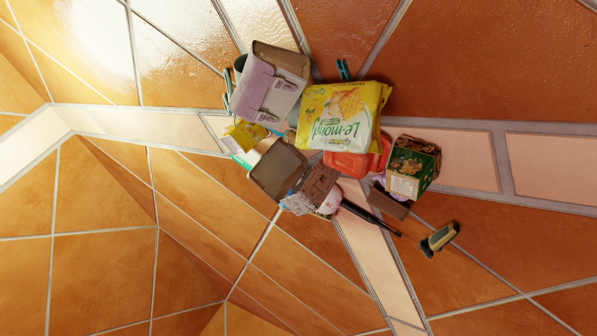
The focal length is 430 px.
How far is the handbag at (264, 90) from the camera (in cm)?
102.3
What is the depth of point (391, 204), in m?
1.195
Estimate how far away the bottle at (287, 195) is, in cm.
145.3
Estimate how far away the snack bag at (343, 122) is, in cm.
97.9
